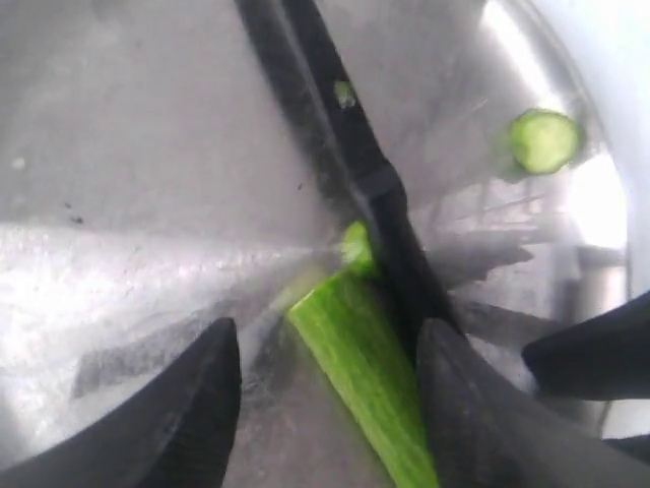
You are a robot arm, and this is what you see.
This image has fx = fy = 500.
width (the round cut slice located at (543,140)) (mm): 32
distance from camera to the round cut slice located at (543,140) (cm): 21.1
